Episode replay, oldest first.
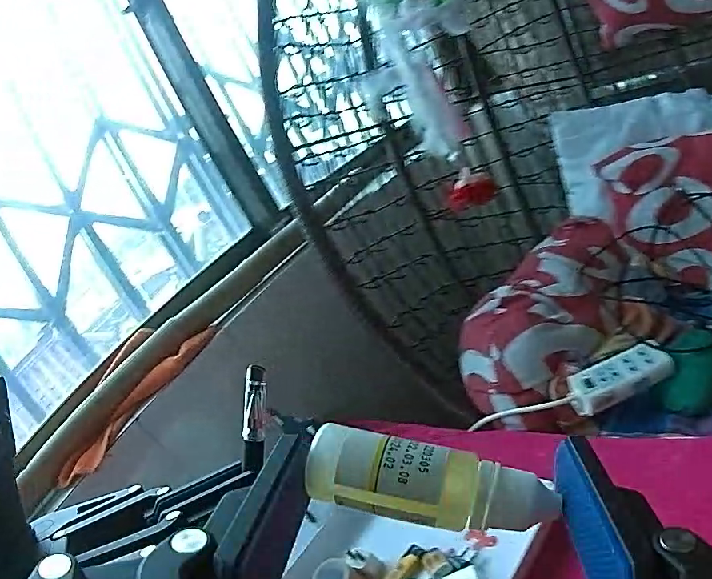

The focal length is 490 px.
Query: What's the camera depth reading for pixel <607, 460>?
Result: 45.1 cm
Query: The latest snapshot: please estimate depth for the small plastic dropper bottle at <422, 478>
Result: 11.3 cm
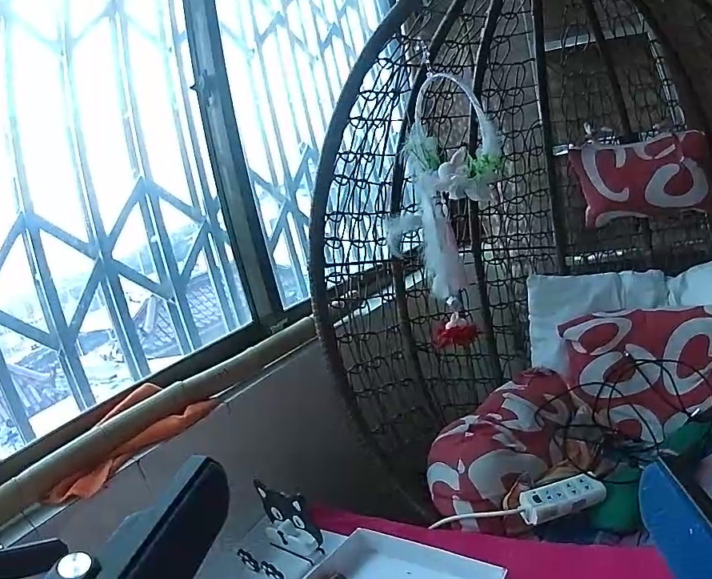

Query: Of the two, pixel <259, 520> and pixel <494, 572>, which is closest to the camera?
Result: pixel <494, 572>
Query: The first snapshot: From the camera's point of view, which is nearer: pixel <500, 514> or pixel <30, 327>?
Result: pixel <500, 514>
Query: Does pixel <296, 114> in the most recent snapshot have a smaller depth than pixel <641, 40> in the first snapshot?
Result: no
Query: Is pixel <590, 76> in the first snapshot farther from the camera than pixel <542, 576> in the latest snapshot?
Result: yes
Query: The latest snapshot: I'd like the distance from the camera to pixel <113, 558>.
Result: 7.4 cm
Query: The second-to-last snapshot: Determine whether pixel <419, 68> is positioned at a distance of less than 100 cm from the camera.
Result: yes
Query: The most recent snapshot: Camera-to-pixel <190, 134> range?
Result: 100.8 cm
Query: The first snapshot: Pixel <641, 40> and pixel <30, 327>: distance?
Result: 119.0 cm
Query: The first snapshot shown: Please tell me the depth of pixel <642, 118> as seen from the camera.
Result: 74.8 cm
